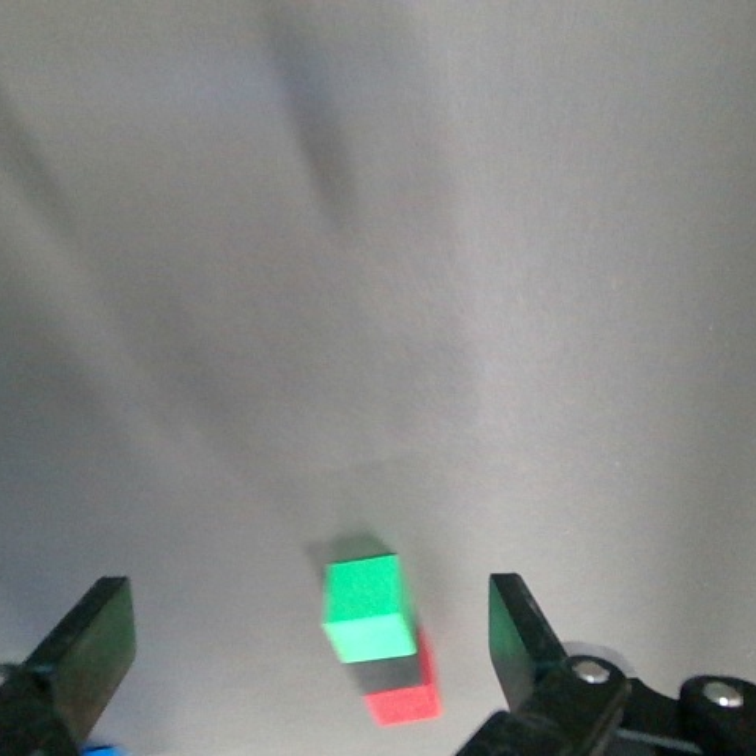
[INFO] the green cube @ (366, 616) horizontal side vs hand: right
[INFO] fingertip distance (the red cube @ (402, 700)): 224 mm
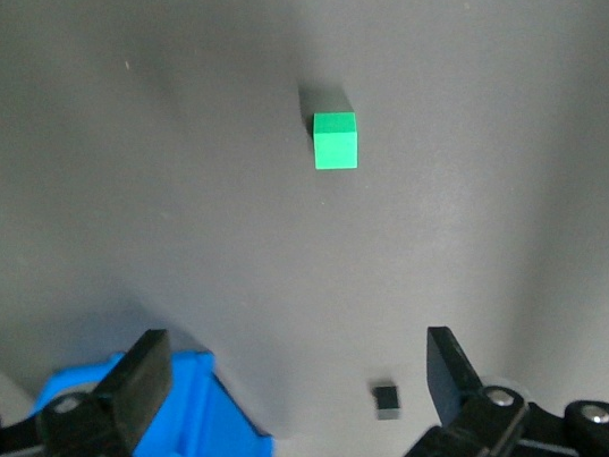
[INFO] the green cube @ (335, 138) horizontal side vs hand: right
